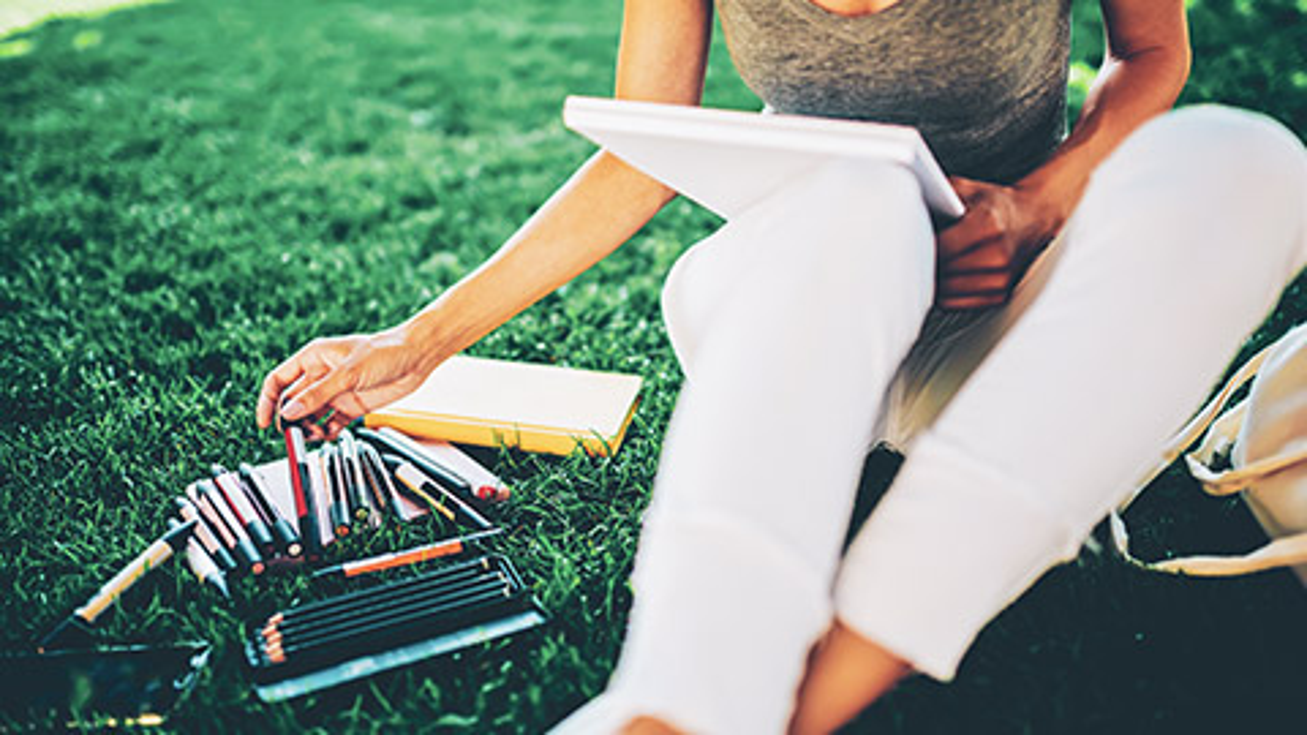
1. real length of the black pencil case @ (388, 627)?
approximately 18.0 cm
